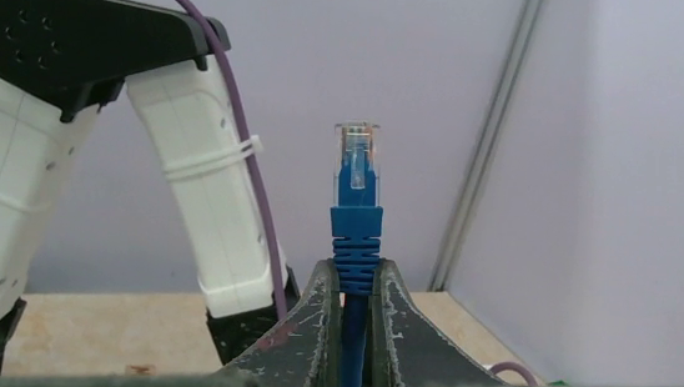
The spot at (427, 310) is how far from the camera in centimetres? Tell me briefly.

Maybe 94.3 centimetres.

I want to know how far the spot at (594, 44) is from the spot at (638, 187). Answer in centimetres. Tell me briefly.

Close to 24.1 centimetres.

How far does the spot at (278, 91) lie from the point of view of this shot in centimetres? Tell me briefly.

About 80.3 centimetres from the camera.

